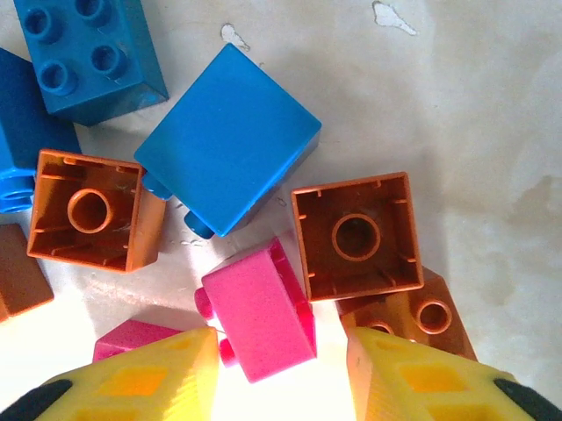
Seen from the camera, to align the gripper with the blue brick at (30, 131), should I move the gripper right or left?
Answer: left
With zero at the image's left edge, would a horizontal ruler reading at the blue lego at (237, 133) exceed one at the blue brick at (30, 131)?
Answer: yes
